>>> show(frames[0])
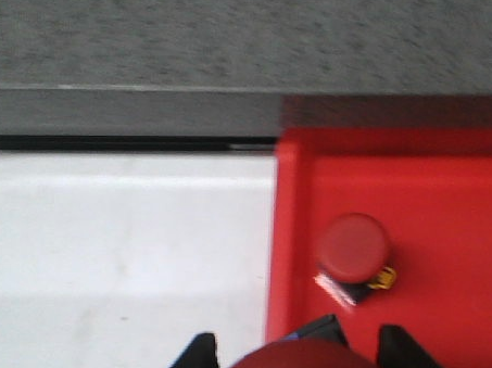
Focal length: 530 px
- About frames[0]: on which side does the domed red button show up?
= right
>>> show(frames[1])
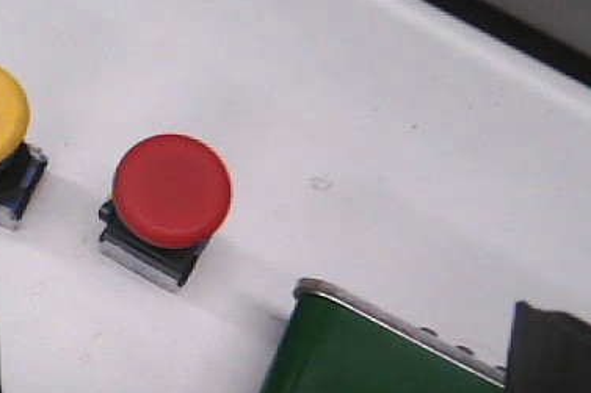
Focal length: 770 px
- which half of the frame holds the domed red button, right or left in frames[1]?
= left
